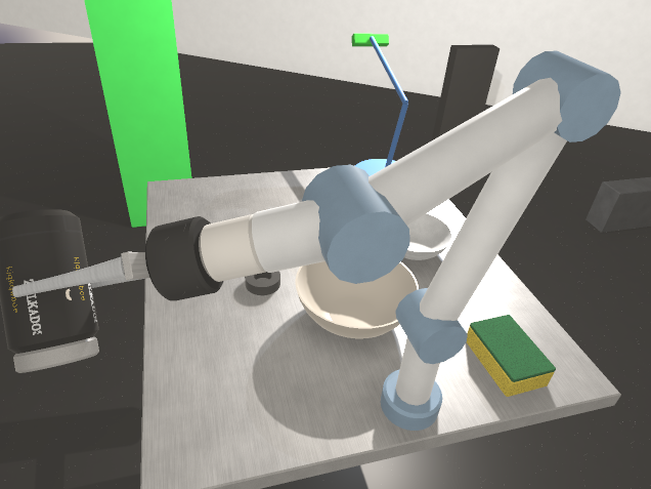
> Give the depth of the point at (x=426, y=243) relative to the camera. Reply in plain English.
The point at (x=426, y=243) sits about 99.0 cm away.
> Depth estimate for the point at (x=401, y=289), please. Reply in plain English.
Maybe 82.2 cm.
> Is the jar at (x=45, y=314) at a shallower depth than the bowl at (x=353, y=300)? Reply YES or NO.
YES
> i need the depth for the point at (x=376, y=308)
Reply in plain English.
It's 83.2 cm away.
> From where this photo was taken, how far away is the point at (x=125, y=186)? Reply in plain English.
207.5 cm from the camera.
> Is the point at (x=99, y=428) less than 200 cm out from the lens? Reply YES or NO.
YES
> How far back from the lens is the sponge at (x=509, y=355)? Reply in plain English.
I'd estimate 71.9 cm.
